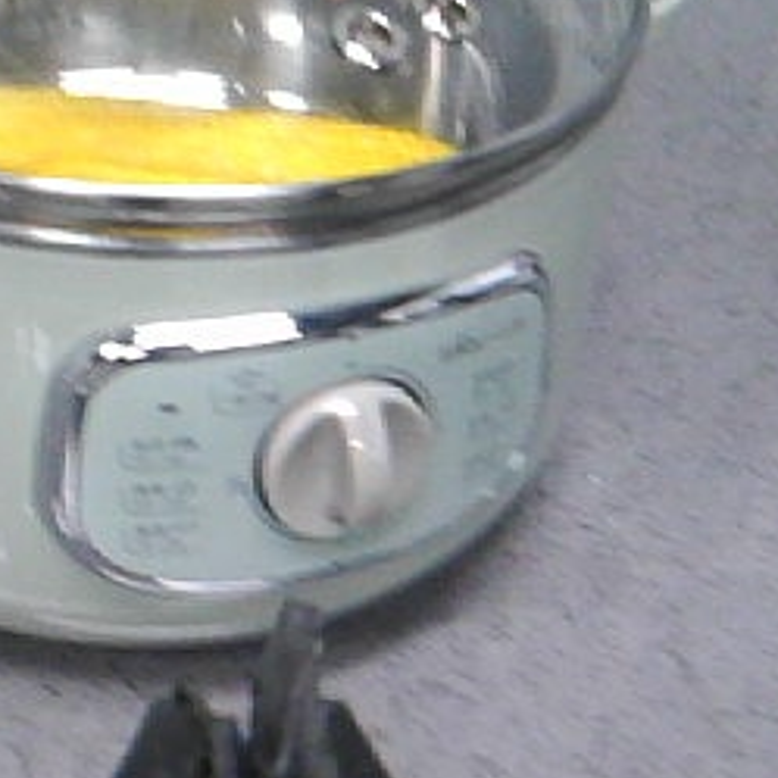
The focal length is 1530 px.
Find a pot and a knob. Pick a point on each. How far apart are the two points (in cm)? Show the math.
Pot: at (92, 410), depth: about 30.7 cm
Knob: at (342, 463), depth: about 31.3 cm
Offset across the image: about 5.2 cm
Depth offset = 31.3 - 30.7 = 0.6 cm
Distance = sqrt(offset across the image^2 + depth offset^2) = sqrt(5.2^2 + 0.6^2) = 5.2 cm
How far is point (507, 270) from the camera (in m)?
0.32
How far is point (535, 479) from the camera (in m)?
0.45
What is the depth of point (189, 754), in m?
0.11
